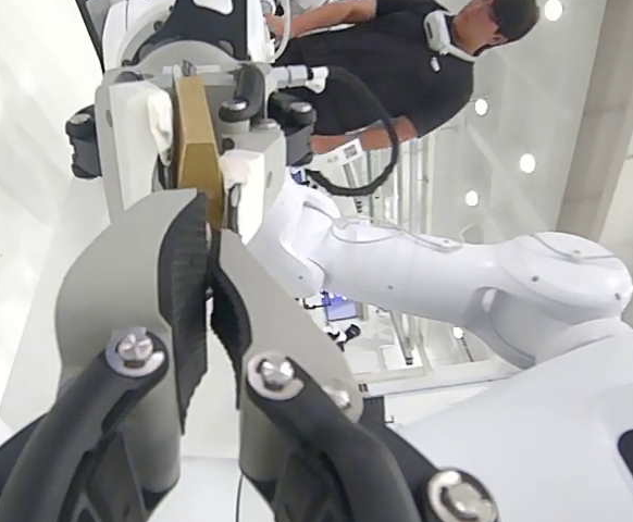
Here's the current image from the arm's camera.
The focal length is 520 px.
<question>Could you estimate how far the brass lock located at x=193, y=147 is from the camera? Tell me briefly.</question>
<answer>Depth: 117 mm.</answer>
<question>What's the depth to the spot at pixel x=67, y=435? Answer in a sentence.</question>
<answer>I'd estimate 71 mm.</answer>
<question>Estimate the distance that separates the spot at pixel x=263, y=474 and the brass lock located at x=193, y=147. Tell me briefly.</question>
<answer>Around 71 mm, point to point.</answer>
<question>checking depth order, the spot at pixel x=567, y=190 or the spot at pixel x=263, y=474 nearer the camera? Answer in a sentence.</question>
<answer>The spot at pixel x=263, y=474 is nearer.</answer>
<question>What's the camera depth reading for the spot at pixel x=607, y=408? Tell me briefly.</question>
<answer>Estimated at 379 mm.</answer>
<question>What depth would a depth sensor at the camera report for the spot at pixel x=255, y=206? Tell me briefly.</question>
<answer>140 mm from the camera.</answer>
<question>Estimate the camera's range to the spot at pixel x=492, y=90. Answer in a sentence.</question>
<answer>I'd estimate 5582 mm.</answer>
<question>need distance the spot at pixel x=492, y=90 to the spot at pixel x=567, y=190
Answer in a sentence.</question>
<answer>That's roughly 1280 mm.</answer>
